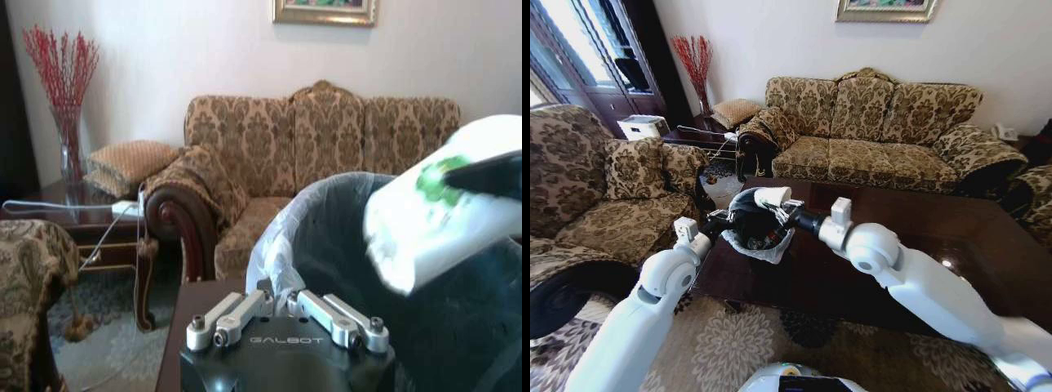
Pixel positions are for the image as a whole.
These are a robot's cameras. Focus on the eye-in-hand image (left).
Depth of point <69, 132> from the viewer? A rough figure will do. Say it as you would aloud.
One hundred eighty-two centimetres.

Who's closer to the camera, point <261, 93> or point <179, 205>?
Point <179, 205>.

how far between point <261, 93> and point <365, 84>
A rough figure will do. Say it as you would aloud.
Eighty-eight centimetres.

